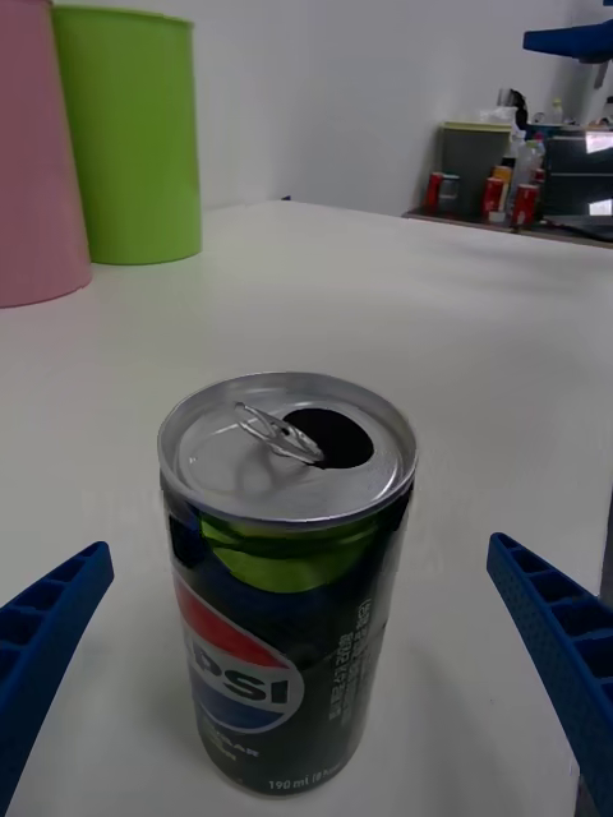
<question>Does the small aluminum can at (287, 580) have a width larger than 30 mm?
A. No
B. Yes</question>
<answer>B</answer>
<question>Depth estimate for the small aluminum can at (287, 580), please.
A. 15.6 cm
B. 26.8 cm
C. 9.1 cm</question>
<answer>C</answer>
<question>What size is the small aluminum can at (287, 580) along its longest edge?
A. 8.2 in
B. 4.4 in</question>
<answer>B</answer>
